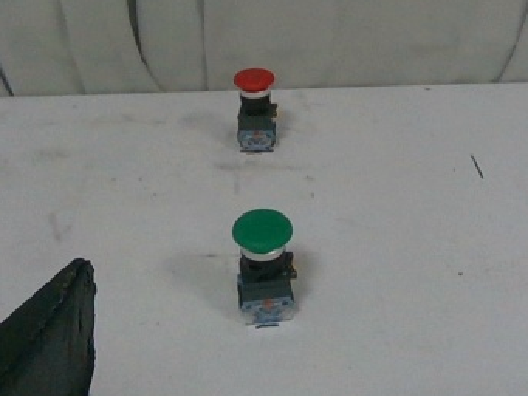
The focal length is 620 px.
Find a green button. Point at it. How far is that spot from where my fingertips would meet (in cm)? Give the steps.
Where the fingertips would meet: at (320, 261), depth ≈ 10.0 cm
Green button: at (262, 231), depth ≈ 39.3 cm
Forward = object depth - fingertip depth = 39.3 - 10.0 = 29.3 cm
Right of the fingertips ≈ -1.4 cm
Down from the fingertips ≈ 4.6 cm
Distance = √(forward² + right² + down²) = √(29.3² + (-1.4)² + 4.6²) = 29.7 cm
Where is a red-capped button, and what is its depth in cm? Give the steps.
Location: (256, 78)
Edges: (234, 80), (273, 80)
Apparent size = 273 - 234 = 39 px
Physical size ≈ 3.6 cm
Distance = focal length × physical size / apparent size = 620 × 3.6 / 39 = 57.2 cm
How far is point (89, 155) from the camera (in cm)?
61.2
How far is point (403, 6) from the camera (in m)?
0.644
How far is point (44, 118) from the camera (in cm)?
67.6
